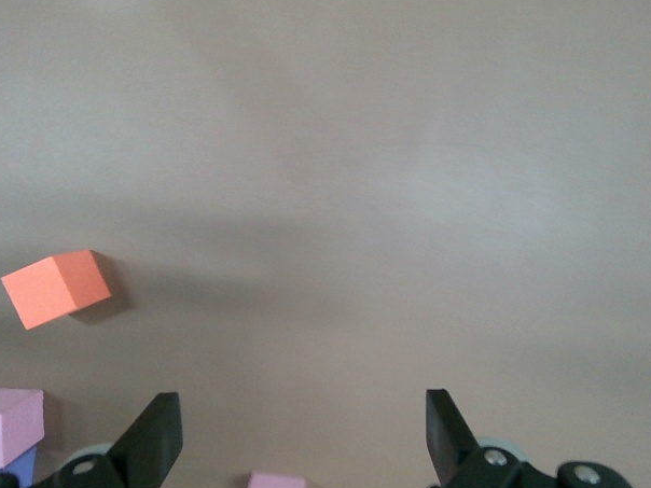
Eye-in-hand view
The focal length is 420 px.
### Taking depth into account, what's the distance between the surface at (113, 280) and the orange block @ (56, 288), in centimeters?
Just about 6.7 cm.

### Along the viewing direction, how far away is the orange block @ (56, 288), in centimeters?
The camera is 42.0 cm from the orange block @ (56, 288).

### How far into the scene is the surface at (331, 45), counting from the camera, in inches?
Maybe 17.5 in.

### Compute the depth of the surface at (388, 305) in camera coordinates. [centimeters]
The depth is 46.8 cm.

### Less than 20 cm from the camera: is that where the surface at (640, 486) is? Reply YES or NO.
NO

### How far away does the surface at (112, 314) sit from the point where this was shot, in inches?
Somewhere near 19.1 in.

